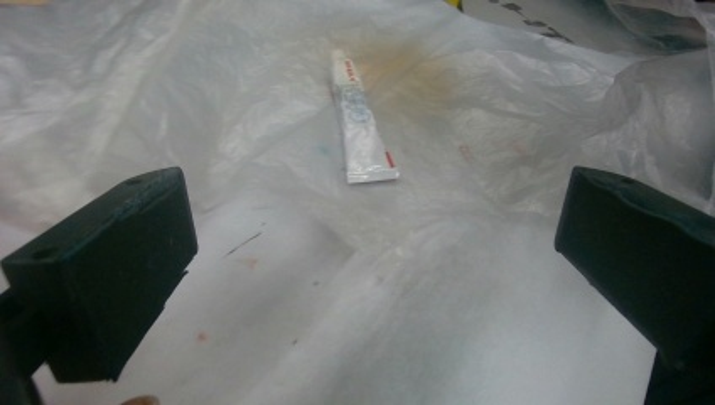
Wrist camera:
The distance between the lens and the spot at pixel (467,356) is 18cm.
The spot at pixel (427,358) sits 18cm from the camera.
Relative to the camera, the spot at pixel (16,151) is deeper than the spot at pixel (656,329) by 16cm.
